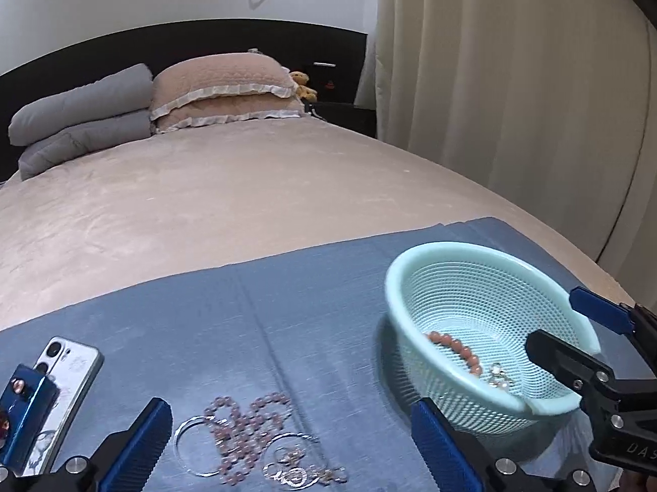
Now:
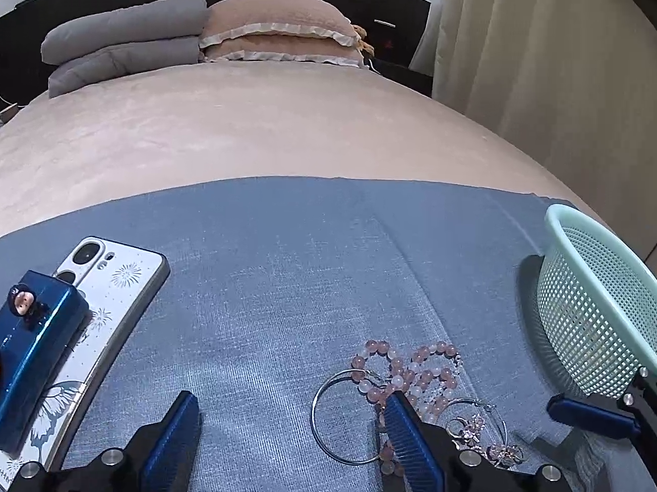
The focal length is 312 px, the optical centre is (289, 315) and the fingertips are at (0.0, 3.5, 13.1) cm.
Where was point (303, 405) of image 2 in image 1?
[173, 439]
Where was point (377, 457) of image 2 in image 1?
[216, 471]
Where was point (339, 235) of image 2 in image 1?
[215, 318]
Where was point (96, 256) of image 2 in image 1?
[60, 351]
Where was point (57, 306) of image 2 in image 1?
[38, 387]
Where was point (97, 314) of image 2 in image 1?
[62, 390]
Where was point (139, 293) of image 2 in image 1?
[85, 376]
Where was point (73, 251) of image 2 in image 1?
[46, 347]
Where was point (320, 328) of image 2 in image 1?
[192, 390]
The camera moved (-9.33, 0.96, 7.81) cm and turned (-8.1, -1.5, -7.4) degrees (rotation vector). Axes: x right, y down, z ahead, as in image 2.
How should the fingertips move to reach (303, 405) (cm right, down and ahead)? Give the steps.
In image 1: (173, 439)
Lens distortion: too large to triangulate
Estimated depth ≈ 13.5 cm
Right of the camera = (x - centre x) × depth / focal length = (303 - 289) × 13.5 / 312 = 0.6 cm
Down from the camera = (y - centre y) × depth / focal length = (405 - 315) × 13.5 / 312 = 3.9 cm
Offset = (right, down, depth) - fingertips = (0.6, 3.9, 13.5) - (0.0, 3.5, 13.1) = (0.6, 0.4, 0.4) cm
Between the fingers? yes
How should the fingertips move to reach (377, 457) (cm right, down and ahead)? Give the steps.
In image 1: (216, 471)
Lens distortion: too large to triangulate
Estimated depth ≈ 12.2 cm
Right of the camera ≈ 3.8 cm
Down from the camera ≈ 6.2 cm
Offset = (right, down, depth) - fingertips = (3.8, 6.2, 12.2) - (0.0, 3.5, 13.1) = (3.8, 2.7, -0.9) cm
Between the fingers? no
